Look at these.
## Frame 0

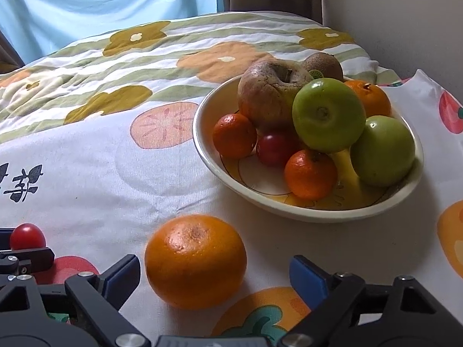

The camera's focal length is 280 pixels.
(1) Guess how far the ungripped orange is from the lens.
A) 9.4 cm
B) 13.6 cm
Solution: B
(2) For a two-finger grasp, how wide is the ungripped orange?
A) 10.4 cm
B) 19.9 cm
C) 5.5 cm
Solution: C
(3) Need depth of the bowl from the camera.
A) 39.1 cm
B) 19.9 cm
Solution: B
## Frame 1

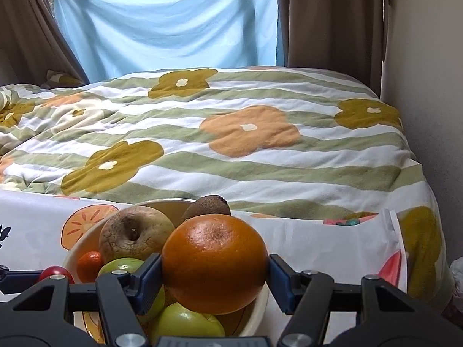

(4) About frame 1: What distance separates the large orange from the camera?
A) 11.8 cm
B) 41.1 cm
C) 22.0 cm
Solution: A
